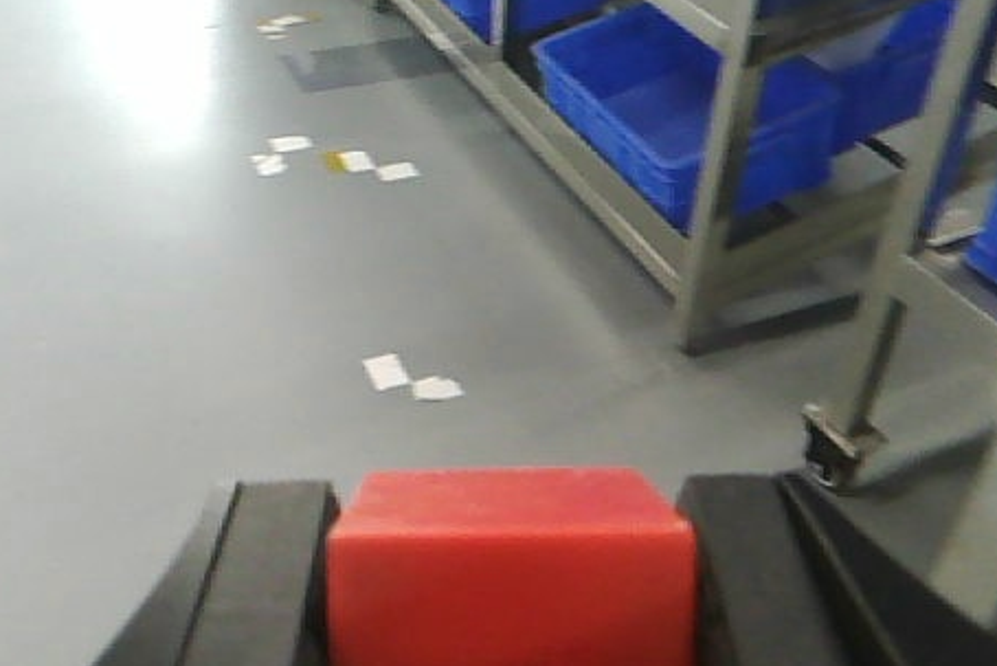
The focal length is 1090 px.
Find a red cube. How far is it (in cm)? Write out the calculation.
Position in the image: (510, 605)
Opposite edges: (330, 644), (692, 644)
Size in the image = 692 - 330 = 362 px
Actual size ≈ 3.2 cm
Depth = focal length · actual size / size in the image = 1090 · 3.2 / 362 = 9.6 cm
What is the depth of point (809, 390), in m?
1.57
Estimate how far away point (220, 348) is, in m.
1.57
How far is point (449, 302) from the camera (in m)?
1.69
